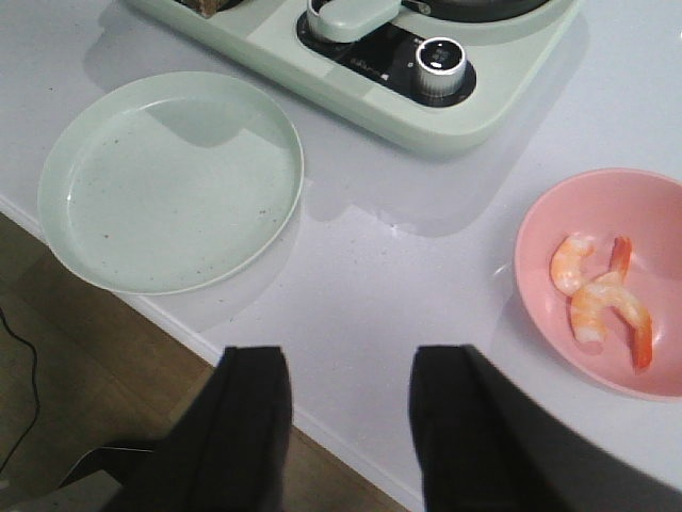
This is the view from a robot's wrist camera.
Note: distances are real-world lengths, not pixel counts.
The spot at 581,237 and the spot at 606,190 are 34 millimetres apart.
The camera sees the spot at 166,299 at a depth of 349 millimetres.
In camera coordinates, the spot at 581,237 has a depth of 339 millimetres.
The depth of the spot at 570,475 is 70 millimetres.
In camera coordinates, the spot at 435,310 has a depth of 345 millimetres.
